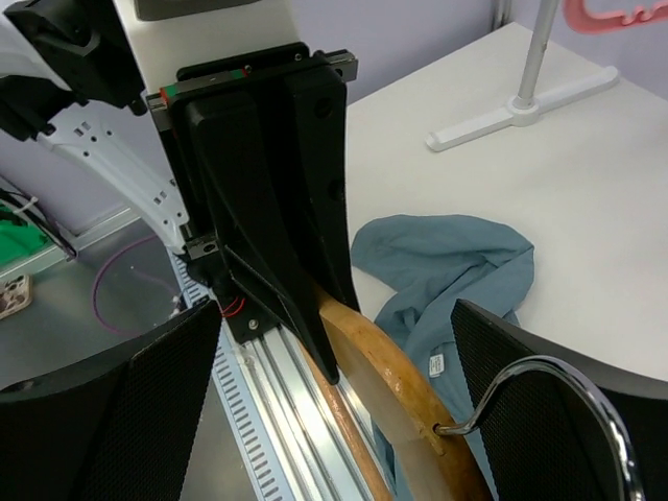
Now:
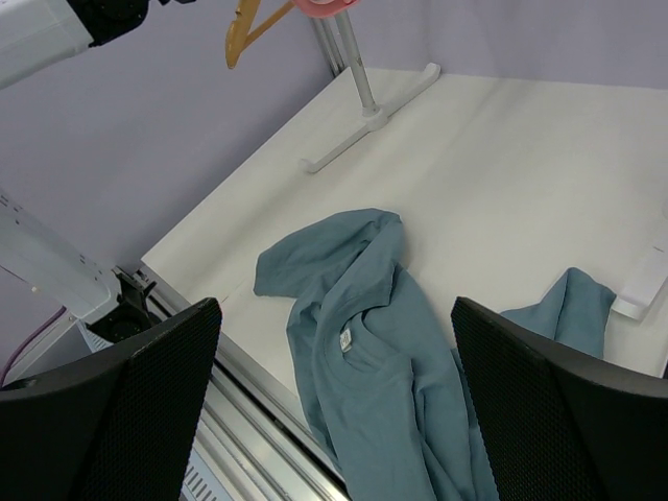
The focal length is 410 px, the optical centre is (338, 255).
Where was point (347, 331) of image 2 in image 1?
[439, 356]
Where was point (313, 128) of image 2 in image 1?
[450, 92]
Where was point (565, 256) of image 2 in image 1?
out of view
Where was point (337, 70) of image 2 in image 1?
[499, 22]
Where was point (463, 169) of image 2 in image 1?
[608, 216]
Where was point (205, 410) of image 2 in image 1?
[271, 365]
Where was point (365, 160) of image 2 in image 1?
[500, 157]
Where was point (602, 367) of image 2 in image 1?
on the gripper
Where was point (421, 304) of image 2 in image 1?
hidden
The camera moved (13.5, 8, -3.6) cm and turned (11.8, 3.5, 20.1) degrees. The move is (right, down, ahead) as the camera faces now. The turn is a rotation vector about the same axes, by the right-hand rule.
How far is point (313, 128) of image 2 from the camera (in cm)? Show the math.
In image 1: (450, 92)
Lens distortion: small
With the camera's turn undone = (450, 92) rotated by (-11.8, -3.5, -20.1) degrees = (374, 162)
Parallax in x = 374 - 313 = 61 px
Pixels from centre = 374 - 338 = 36 px
Depth = (focal length * move right - pixels from centre * move ahead) / parallax = (410 * 13.5 - 36 * (-3.6)) / 61 = (5535 - (-129.6)) / 61 = 5664.6 / 61 = 92.9 cm
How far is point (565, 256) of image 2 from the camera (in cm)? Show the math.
In image 1: out of view, so can't triangulate
Depth by eye ~ 51.1 cm
